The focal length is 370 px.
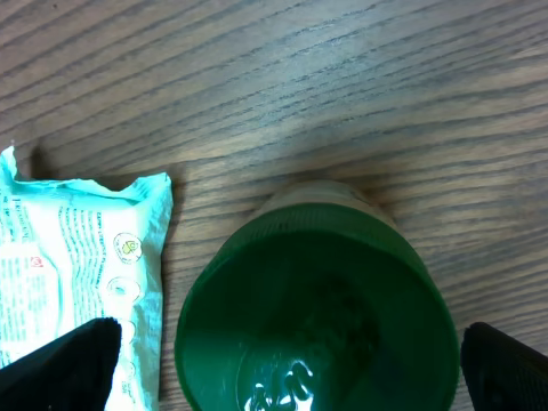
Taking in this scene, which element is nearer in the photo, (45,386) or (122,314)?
(45,386)

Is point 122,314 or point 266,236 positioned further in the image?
point 122,314

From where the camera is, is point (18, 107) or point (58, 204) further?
point (18, 107)

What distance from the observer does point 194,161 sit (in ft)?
0.548

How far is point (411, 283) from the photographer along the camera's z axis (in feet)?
0.243

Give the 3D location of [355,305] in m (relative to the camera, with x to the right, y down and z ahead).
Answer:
(0.017, 0.021, 0.076)

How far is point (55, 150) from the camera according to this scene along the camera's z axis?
176 mm

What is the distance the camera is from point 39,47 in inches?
6.62

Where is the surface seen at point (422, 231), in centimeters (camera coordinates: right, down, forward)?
(6.5, 1.1, 15.8)

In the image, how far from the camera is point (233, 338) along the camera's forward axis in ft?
0.261

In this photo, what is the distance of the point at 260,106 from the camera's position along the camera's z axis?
15.9 centimetres

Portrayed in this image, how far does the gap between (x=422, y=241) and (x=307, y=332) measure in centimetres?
10.1

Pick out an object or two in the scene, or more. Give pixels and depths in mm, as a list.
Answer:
- green container [319,308]: 77 mm

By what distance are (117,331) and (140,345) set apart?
2.90 inches

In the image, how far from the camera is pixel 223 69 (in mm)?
158

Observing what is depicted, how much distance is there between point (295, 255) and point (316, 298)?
0.010 metres

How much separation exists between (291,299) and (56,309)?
13.7cm

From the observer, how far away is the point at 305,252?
0.076 metres
